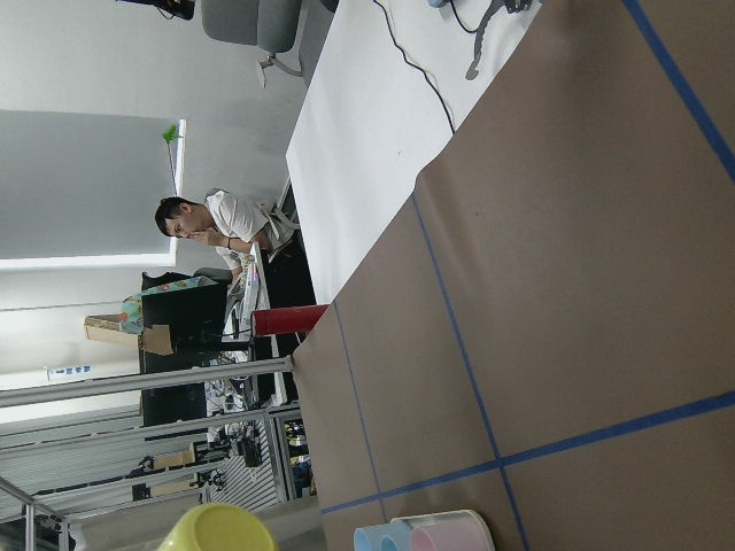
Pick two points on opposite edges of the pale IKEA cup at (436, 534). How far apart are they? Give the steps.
Real size ≈ 9.3 cm
Endpoints: (411, 534), (484, 534)
Apparent size = 484 − 411 = 73 px
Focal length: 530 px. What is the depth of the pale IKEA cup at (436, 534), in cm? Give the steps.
Depth = focal length × real size / apparent size = 530 × 9.3 / 73 = 67.5 cm
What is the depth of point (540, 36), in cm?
54.5
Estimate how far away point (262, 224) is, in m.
2.53
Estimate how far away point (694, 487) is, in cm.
42.3
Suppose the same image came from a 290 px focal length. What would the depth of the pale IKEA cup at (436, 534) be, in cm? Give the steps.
Depth = focal length × real size / apparent size = 290 × 9.3 / 73 = 36.9 cm
